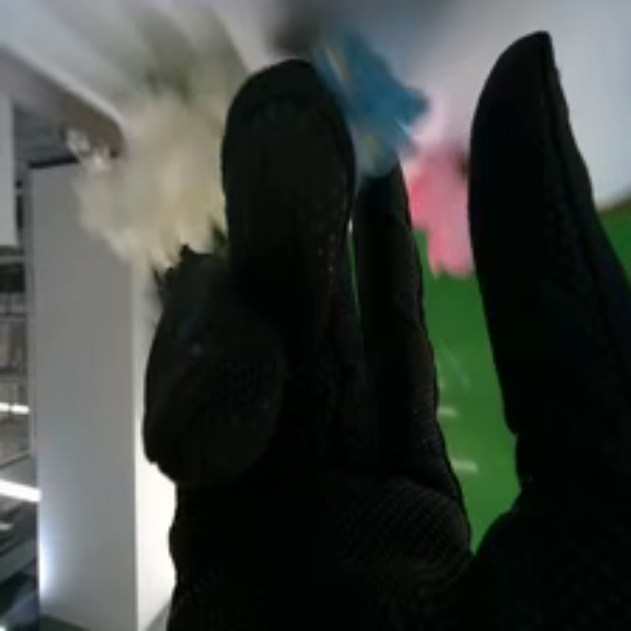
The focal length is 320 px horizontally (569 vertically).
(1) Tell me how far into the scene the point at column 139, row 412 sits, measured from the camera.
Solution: Approximately 255.5 centimeters
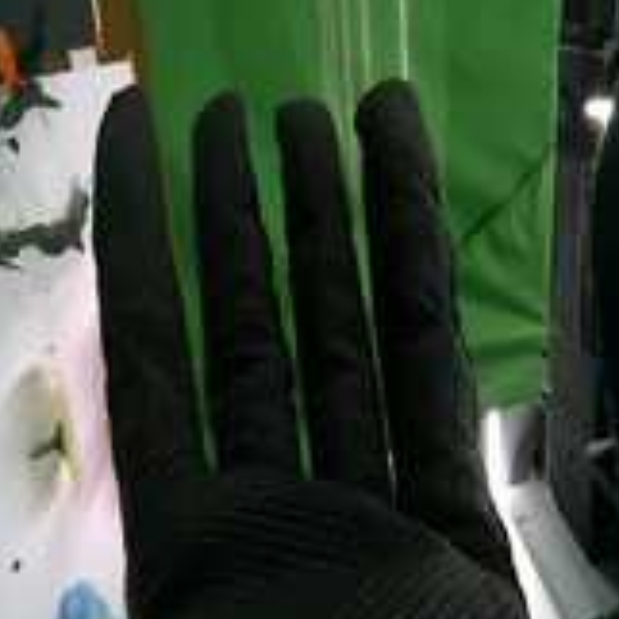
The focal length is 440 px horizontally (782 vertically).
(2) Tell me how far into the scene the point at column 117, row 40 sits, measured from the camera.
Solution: Approximately 41.0 centimeters
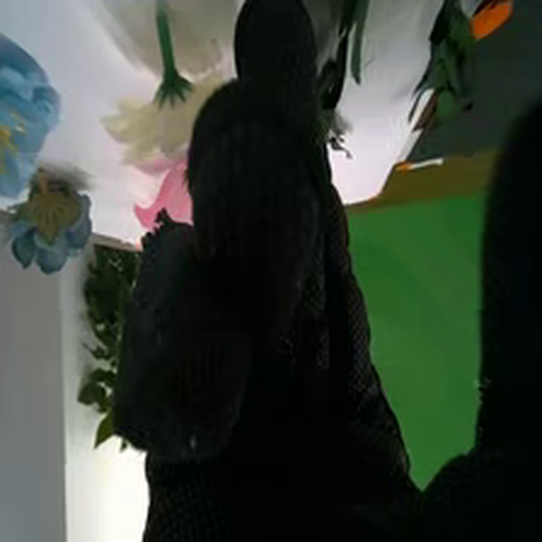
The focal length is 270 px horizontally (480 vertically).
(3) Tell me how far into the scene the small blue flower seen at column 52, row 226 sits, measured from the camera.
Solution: Approximately 16.2 centimeters
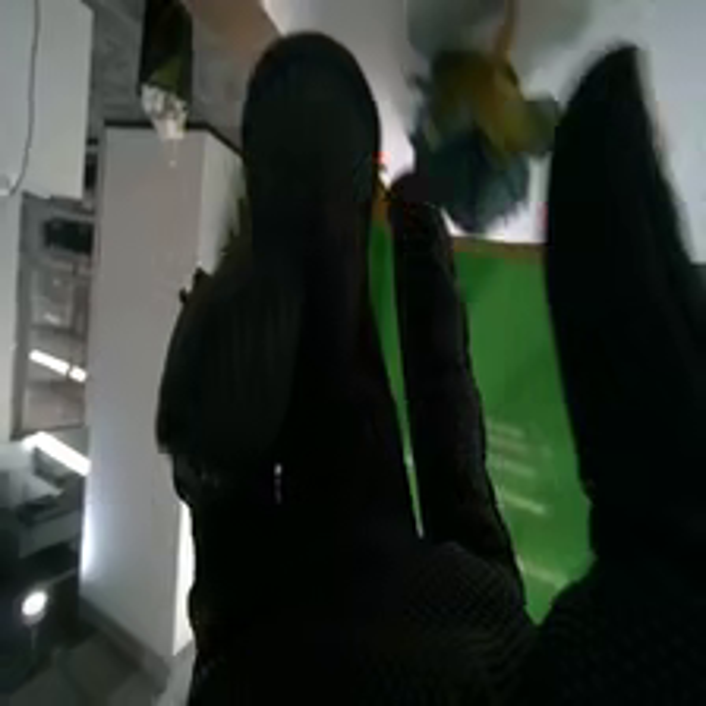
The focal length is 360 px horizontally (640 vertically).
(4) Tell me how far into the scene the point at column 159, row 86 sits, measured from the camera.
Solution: Approximately 158.8 centimeters
